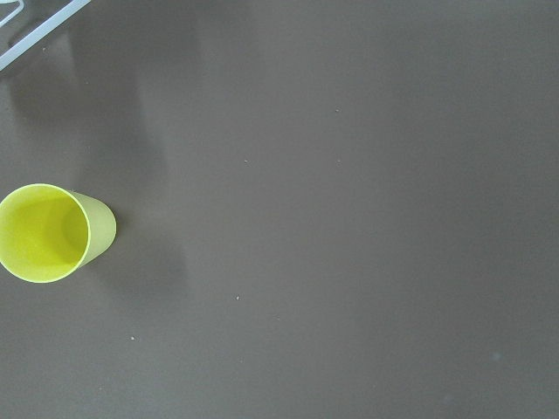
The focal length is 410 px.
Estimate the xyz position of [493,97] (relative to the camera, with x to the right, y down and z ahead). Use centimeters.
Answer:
(20.8, -11.2, 39.7)

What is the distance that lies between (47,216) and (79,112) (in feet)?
0.337

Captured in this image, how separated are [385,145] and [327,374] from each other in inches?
9.11

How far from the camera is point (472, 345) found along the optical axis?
0.402 meters

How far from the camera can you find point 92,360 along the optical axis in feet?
1.281

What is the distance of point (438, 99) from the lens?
0.395m

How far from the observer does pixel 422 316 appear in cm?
40.0

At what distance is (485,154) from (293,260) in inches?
8.43

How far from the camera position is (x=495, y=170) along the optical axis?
1.308 ft

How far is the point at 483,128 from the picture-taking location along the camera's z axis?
39.7cm

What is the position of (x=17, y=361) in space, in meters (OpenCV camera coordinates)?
(-0.253, 0.144, 0.388)

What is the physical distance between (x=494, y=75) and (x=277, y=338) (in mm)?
333

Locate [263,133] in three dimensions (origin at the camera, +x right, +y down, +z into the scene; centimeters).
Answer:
(-1.6, -7.6, 39.0)

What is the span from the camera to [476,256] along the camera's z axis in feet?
1.314

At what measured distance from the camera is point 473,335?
0.402m

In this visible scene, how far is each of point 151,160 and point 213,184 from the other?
0.063 m

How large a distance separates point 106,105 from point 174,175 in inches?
3.61

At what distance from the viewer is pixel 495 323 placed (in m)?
0.403
